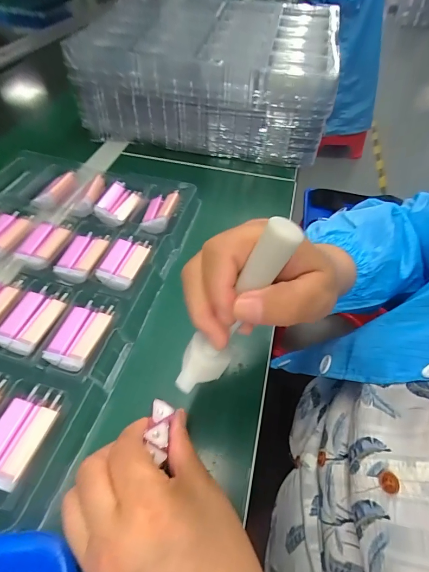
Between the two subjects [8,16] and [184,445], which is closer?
[184,445]

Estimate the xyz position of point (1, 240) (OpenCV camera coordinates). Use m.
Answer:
(-0.253, -0.055, 0.397)

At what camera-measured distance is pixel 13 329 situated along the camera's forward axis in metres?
0.323

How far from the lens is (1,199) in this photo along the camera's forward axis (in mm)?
452

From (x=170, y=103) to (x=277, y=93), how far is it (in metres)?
0.169

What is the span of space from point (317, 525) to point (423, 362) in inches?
7.07

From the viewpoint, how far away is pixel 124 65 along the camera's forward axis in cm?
48.1

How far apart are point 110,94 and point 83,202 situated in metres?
0.216

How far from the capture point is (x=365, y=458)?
23.1 centimetres

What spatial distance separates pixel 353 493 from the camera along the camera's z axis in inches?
9.26

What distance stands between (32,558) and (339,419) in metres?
0.245

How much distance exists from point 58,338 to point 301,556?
29.5 cm

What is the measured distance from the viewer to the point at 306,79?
0.443m

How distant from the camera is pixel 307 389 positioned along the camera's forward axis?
436mm

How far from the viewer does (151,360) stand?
1.119 feet

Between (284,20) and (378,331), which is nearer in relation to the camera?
(378,331)

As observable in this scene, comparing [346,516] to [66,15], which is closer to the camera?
[346,516]

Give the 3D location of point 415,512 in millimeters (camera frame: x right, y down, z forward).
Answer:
(119, 133, 197)

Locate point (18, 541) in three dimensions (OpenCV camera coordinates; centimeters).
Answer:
(-12.3, 16.0, 21.9)

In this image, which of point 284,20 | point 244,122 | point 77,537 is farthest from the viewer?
point 284,20

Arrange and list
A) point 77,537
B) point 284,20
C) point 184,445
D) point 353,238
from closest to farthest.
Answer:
point 77,537 < point 184,445 < point 353,238 < point 284,20

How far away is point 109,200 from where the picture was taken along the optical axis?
1.560 feet

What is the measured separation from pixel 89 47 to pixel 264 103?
27.5cm
